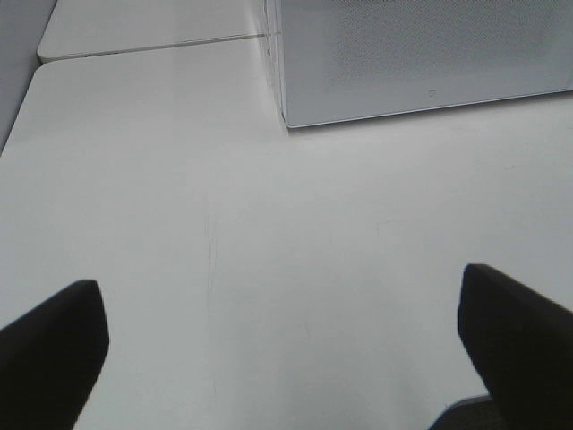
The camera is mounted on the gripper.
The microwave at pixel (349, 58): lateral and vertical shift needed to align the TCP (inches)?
Jog 2.8 inches right and 1.7 inches up.
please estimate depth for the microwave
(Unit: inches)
I'd estimate 18.0 inches.
